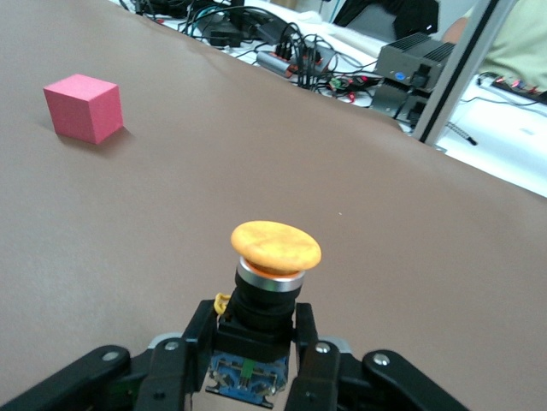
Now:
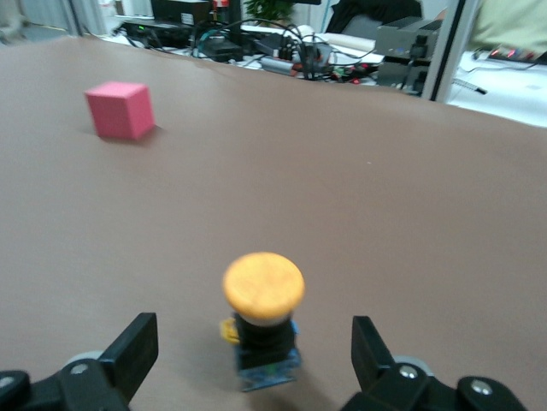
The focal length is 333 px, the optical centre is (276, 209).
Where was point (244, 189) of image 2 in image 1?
[200, 232]
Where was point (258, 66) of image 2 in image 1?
[254, 58]
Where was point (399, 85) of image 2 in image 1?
[394, 111]
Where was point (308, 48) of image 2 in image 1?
[307, 49]
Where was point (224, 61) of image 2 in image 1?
[219, 45]
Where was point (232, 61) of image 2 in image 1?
[227, 47]
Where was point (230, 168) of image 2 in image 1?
[192, 199]
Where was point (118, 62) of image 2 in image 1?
[102, 27]
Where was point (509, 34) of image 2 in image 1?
[521, 58]
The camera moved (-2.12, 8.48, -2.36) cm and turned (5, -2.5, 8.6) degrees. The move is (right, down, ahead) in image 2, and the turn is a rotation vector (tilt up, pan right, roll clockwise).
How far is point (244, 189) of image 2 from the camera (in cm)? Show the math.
In image 1: (200, 232)
Lens distortion: small
Without the rotation = (200, 232) rotated by (-5, 2.5, -8.6) degrees = (221, 271)
Shift in y = 271 - 189 = 82 px
Pixels from centre = 271 - 209 = 62 px
Depth = (focal length * move down - pixels from centre * move ahead) / shift = (333 * 8.48 - 62 * (-2.36)) / 82 = (2823.84 - (-146.32)) / 82 = 2970.16 / 82 = 36.2 cm
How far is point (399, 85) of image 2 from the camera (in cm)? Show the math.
In image 1: (394, 111)
Lens distortion: small
Without the rotation = (394, 111) rotated by (-5, 2.5, -8.6) degrees = (394, 123)
Shift in y = 123 - 85 = 38 px
Pixels from centre = 123 - 209 = -86 px
Depth = (focal length * move down - pixels from centre * move ahead) / shift = (333 * 8.48 - (-86) * (-2.36)) / 38 = (2823.84 - 202.96) / 38 = 2620.88 / 38 = 69.0 cm
